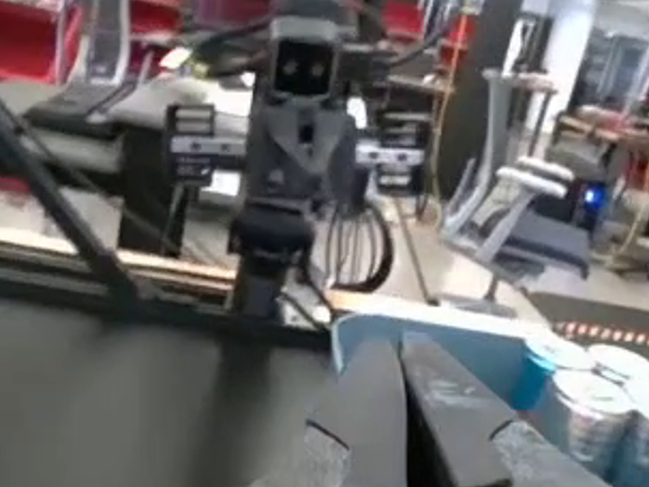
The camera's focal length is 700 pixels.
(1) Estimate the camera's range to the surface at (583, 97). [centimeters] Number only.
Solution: 518.4
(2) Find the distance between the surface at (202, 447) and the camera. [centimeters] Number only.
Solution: 57.7
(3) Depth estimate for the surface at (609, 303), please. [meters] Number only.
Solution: 3.890
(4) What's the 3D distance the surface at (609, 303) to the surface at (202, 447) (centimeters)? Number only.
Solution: 372.4
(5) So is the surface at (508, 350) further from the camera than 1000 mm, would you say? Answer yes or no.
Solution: No
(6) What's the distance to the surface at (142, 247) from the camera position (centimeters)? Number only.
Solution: 106.2
